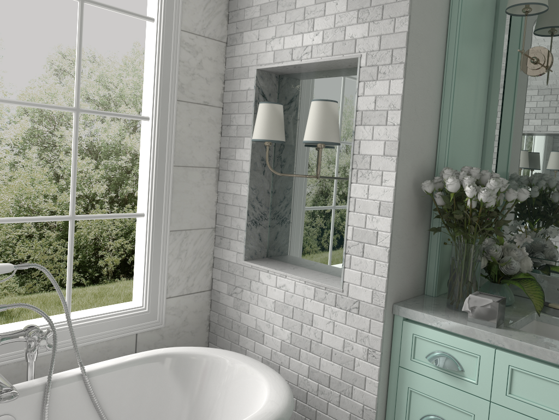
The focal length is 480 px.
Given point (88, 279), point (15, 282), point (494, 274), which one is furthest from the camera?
point (88, 279)

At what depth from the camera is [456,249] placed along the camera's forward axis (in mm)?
2146

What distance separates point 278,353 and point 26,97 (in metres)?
5.96

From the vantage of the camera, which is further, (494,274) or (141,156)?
(141,156)

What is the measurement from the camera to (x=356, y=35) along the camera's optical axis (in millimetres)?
2245

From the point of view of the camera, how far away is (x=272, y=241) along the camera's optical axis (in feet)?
9.45

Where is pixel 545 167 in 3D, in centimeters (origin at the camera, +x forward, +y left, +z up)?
(242, -133, 11)

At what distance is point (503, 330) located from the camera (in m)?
1.92

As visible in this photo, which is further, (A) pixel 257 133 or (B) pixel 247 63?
(B) pixel 247 63

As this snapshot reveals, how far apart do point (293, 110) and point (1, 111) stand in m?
5.51

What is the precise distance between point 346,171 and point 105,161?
20.1 ft

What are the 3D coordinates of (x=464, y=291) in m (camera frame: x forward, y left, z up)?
(2.12, -0.81, -0.45)

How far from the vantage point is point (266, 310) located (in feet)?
8.70

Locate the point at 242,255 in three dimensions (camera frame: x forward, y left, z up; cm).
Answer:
(279, 21, -38)

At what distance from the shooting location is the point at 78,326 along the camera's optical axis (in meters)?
2.39

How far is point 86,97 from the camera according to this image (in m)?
7.45

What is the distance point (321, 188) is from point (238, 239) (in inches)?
22.8

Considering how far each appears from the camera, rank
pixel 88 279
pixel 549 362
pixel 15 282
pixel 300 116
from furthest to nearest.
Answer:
pixel 88 279 > pixel 15 282 > pixel 300 116 > pixel 549 362

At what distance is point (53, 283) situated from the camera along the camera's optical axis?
212 cm

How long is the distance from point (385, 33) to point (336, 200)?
87 cm

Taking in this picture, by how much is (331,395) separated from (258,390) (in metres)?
0.38

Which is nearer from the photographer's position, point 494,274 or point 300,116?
point 494,274

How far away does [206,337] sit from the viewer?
9.80 feet
